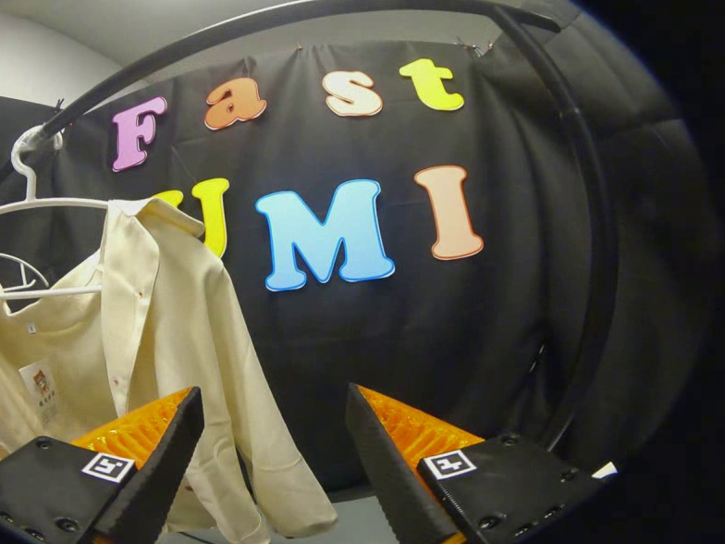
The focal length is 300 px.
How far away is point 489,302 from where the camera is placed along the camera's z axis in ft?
2.826

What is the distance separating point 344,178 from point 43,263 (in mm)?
1235

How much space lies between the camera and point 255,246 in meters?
0.801

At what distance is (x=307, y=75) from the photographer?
0.799m

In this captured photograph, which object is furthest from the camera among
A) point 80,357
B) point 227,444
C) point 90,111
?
point 90,111

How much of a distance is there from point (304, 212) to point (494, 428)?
45.75 inches

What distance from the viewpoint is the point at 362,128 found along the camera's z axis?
816 mm

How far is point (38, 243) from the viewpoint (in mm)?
635

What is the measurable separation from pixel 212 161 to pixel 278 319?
0.604 meters

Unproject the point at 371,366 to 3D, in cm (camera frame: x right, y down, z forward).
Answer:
(4.0, 31.9, 85.0)

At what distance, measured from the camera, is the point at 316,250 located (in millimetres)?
805

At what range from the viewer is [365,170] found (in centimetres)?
81.7

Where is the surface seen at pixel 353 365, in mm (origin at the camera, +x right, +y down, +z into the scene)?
(-13, 315, 844)

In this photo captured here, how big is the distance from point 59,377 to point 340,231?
0.736 m

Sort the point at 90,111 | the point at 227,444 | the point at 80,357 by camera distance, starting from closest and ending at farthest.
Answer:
the point at 80,357 → the point at 227,444 → the point at 90,111

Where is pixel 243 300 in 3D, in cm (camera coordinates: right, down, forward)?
(-33.9, 9.5, 79.9)

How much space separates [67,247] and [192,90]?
0.857m

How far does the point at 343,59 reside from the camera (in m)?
0.812

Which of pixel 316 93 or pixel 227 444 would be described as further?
pixel 316 93

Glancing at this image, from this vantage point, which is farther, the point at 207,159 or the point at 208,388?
the point at 207,159

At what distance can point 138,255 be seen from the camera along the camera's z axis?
18.1 centimetres

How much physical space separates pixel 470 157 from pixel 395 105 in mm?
303

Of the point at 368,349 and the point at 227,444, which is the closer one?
the point at 227,444
